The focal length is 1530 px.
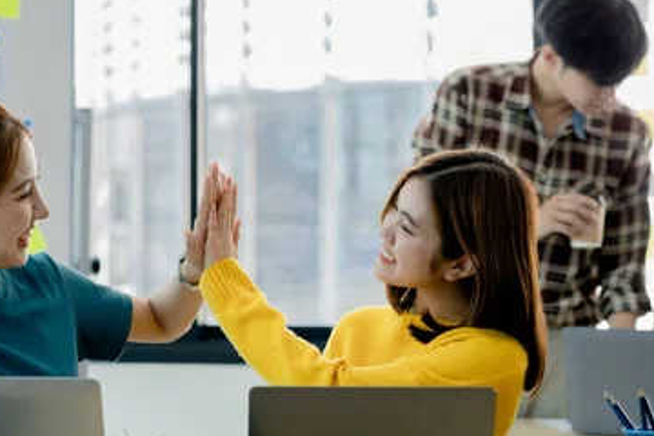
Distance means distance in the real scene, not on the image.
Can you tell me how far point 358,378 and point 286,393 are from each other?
0.43 metres

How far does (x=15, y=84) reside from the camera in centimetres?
395

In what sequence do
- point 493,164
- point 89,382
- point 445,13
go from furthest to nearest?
point 445,13 → point 493,164 → point 89,382

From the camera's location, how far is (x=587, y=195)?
369cm

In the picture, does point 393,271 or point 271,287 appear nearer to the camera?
point 393,271

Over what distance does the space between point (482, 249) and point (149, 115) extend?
2.73 metres

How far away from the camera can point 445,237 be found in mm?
2165

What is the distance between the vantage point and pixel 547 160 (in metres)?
3.71

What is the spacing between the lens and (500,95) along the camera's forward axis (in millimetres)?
3672

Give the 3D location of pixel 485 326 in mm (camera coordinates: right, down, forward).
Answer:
(221, 150, 2131)

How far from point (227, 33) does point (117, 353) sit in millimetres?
2360

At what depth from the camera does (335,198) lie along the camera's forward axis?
4.68 m

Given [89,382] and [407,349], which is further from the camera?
[407,349]

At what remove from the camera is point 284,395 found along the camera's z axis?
65.2 inches

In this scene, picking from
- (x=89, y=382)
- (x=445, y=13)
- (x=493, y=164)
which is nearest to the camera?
(x=89, y=382)

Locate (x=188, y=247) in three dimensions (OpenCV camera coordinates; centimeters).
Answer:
(-21, 4, 230)

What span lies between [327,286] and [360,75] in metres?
0.65

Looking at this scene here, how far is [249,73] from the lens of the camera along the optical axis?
15.4 ft

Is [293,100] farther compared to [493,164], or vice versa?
[293,100]

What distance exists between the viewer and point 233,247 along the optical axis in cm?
217

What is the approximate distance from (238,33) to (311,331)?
3.07 feet

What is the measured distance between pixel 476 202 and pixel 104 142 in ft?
9.11

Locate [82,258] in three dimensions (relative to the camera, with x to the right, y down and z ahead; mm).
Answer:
(-668, 112, 4197)
